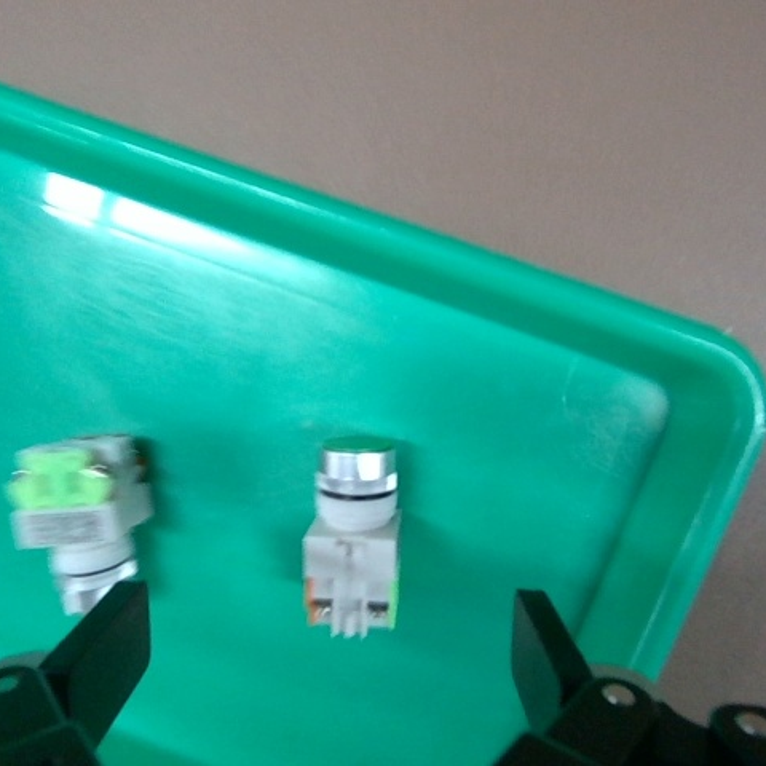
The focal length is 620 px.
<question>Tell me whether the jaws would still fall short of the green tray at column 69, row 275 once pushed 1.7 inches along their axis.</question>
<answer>Yes.</answer>
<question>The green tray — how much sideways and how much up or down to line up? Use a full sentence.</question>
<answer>Aiming the tool tip at the green tray without moving forward requires 4.1 inches to the left and 3.9 inches up.</answer>
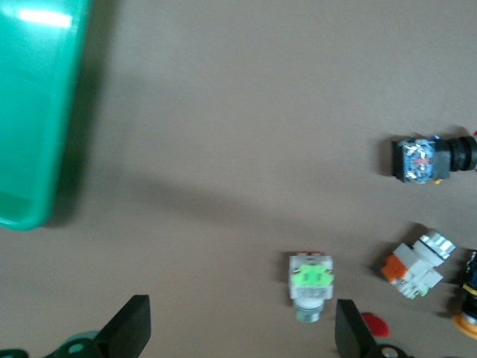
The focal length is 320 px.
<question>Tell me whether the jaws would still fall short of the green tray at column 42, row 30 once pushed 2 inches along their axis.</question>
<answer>Yes.</answer>
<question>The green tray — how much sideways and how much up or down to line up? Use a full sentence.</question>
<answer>Aiming the tool tip at the green tray without moving forward requires 6.6 inches to the left and 7.4 inches up.</answer>
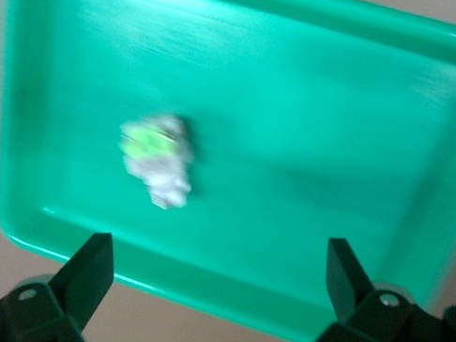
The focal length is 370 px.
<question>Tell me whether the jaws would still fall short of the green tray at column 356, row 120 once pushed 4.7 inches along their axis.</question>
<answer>No.</answer>
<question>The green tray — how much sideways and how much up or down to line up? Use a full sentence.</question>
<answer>Aiming the tool tip at the green tray without moving forward requires 3.4 inches to the right and 2.1 inches up.</answer>
